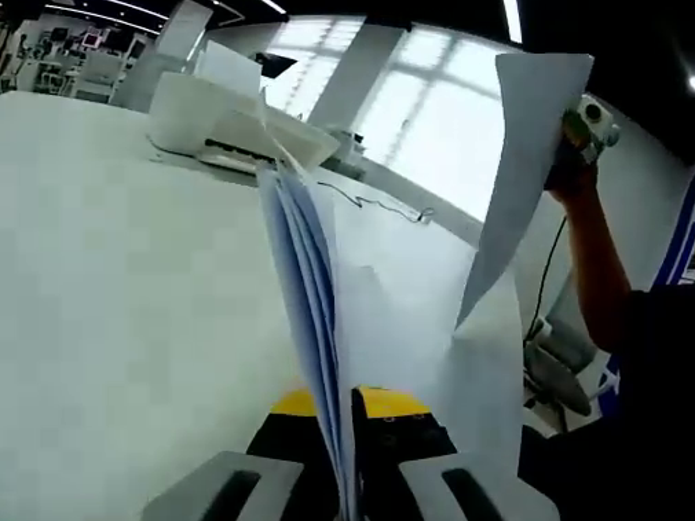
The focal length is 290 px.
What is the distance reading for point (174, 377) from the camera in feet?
0.38

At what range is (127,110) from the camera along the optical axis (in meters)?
0.61

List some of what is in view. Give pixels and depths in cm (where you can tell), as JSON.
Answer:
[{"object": "white printer", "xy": [229, 121], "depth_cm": 47.7}, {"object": "white table", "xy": [65, 293]}]

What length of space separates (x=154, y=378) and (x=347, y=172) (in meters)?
2.70

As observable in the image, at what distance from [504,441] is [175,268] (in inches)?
11.43

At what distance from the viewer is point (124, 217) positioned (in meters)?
0.20

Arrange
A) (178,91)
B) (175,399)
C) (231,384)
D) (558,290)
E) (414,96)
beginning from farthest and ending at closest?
(414,96)
(558,290)
(178,91)
(231,384)
(175,399)

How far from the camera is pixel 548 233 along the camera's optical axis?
6.521 feet

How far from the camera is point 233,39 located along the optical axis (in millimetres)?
4184

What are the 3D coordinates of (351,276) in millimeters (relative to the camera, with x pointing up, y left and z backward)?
(-20, -5, -345)

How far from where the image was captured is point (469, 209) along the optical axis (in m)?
2.36

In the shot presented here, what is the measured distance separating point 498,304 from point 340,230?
41.3 cm

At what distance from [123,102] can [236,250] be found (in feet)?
4.25

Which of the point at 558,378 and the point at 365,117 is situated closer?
the point at 558,378

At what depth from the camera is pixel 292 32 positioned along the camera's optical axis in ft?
11.10

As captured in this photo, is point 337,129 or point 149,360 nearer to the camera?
point 149,360

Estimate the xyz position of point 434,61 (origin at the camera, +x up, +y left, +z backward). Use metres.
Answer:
(2.069, -0.913, -2.411)

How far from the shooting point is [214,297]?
0.19 meters
